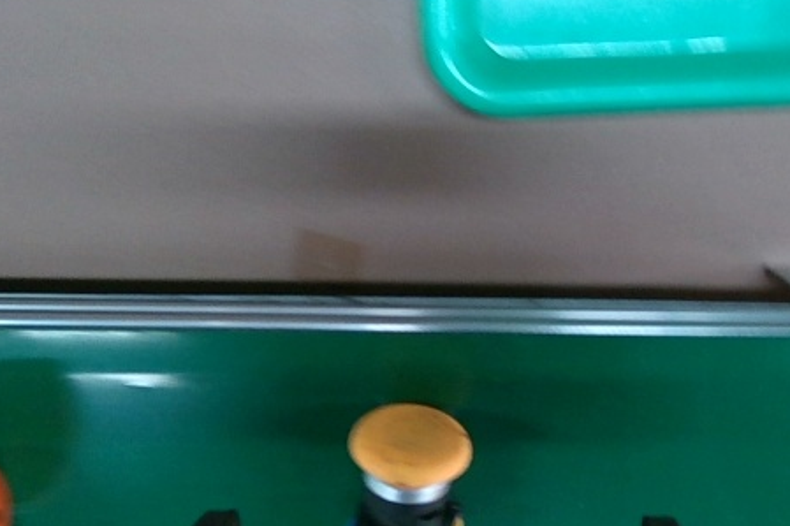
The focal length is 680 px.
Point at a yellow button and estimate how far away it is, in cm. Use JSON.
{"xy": [410, 445], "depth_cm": 22.6}
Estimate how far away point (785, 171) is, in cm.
28.5
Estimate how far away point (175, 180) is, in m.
0.284
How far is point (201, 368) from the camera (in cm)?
23.5
